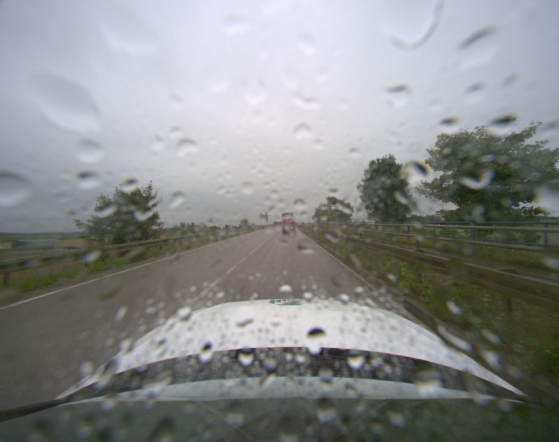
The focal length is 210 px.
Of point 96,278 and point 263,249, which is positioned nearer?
point 96,278

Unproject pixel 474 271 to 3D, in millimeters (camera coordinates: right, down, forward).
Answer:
(2855, 767, 3128)

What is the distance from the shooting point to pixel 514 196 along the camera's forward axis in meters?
8.71

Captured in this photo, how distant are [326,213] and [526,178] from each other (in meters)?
41.4

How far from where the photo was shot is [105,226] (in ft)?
42.9

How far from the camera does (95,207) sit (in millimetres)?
14142

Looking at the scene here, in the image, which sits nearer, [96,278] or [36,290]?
[36,290]

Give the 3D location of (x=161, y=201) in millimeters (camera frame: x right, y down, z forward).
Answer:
(-9526, -1397, 16329)

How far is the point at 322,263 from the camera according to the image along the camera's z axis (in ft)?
24.1

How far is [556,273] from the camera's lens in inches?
193

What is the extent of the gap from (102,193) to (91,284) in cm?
1034

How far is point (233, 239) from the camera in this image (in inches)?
738

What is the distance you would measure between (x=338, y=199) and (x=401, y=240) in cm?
2606

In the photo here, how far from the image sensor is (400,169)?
18.3 meters

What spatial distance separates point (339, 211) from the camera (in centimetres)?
3770

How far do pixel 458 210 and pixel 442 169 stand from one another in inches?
85.8

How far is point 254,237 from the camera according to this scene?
21001 millimetres

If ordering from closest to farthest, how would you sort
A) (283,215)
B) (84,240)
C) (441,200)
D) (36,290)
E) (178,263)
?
(36,290), (178,263), (441,200), (84,240), (283,215)

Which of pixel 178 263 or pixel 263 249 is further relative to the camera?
pixel 263 249

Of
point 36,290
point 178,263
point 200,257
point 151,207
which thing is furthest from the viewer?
point 151,207

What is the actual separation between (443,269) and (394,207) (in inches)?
643

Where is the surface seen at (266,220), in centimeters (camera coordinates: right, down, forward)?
(-631, 41, 7710)

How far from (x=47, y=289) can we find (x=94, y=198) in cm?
1106
